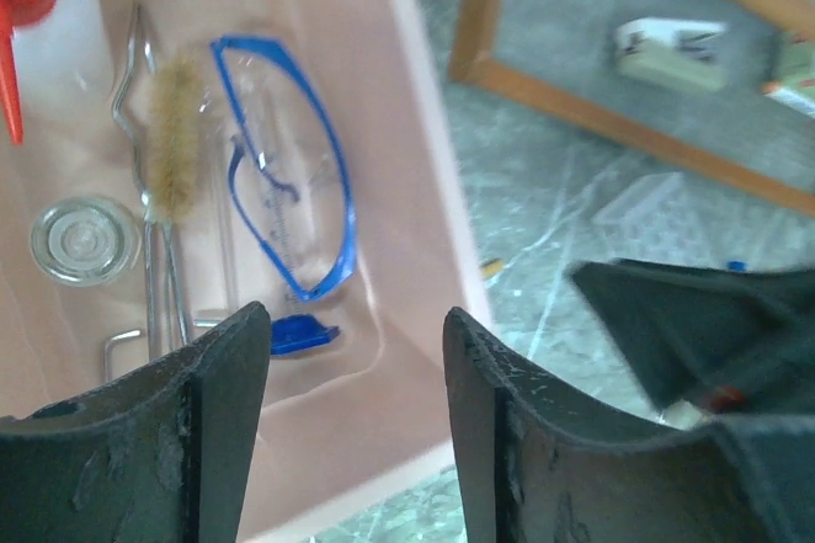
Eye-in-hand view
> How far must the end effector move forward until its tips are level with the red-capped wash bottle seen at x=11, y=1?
0.092 meters
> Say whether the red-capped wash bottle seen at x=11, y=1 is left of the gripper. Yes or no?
yes
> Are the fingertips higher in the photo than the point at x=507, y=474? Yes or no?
yes
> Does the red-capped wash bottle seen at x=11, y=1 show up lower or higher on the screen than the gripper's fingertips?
higher
